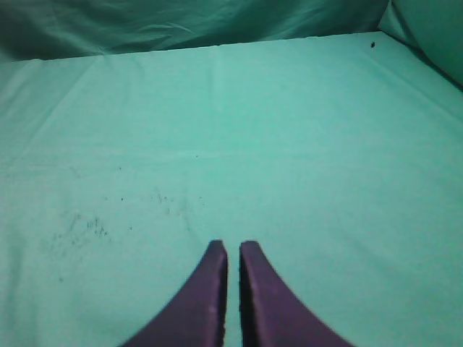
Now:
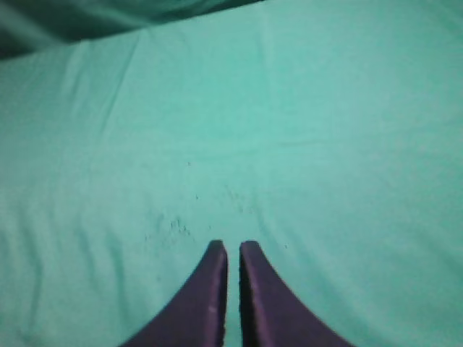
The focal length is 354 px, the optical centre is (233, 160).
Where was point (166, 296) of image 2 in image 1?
[65, 298]
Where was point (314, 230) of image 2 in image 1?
[242, 233]
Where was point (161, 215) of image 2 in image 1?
[79, 215]
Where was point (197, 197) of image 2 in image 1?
[122, 200]
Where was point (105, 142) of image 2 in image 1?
[33, 146]
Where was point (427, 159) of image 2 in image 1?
[356, 174]
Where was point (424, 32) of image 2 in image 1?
[359, 76]
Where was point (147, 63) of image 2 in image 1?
[96, 82]
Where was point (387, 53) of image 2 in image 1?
[326, 89]
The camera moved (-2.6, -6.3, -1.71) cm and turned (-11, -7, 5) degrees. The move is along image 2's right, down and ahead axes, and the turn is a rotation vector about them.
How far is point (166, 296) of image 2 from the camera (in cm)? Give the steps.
In image 1: (65, 298)
Lens distortion: small
Without the rotation = (65, 298) rotated by (11, 7, -5) degrees = (131, 231)
Disparity in y = 231 - 296 = -65 px
Pixels from centre = 231 - 160 = 71 px
Depth = (focal length · move down - pixels from centre · move ahead) / disparity = (354 · (-6.3) - 71 · (-1.71)) / (-65) = (-2230.2 - (-121.41)) / (-65) = -2108.79 / (-65) = 32.4 cm
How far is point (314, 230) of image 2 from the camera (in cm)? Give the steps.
In image 1: (242, 233)
Lens distortion: small
Without the rotation = (242, 233) rotated by (11, 7, -5) degrees = (288, 162)
Disparity in y = 162 - 230 = -68 px
Pixels from centre = 162 - 160 = 2 px
Depth = (focal length · move down - pixels from centre · move ahead) / disparity = (354 · (-6.3) - 2 · (-1.71)) / (-68) = (-2230.2 - (-3.42)) / (-68) = -2226.78 / (-68) = 32.7 cm
